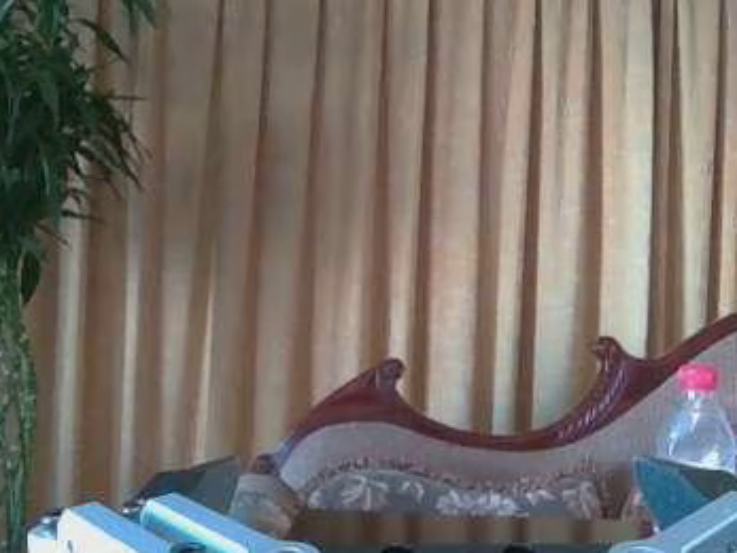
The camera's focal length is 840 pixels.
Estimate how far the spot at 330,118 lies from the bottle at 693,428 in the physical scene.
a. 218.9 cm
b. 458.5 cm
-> a. 218.9 cm
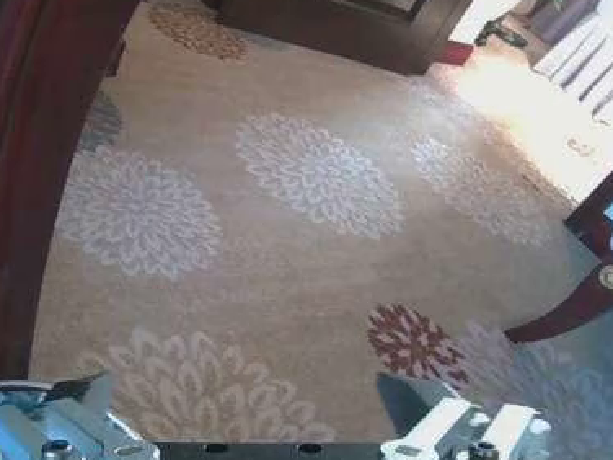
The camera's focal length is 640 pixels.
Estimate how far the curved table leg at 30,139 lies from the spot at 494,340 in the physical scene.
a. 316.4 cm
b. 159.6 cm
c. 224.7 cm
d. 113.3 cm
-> d. 113.3 cm
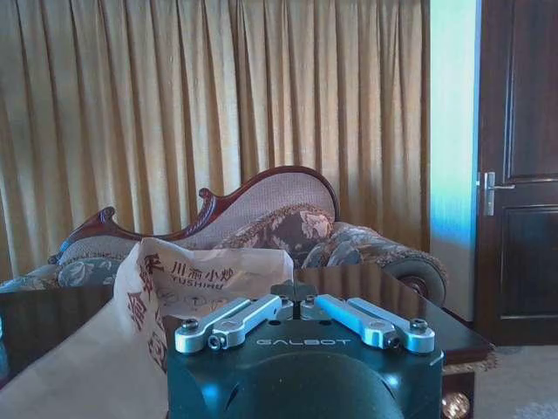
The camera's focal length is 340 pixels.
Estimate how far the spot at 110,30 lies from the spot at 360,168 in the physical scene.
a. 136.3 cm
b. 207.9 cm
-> b. 207.9 cm
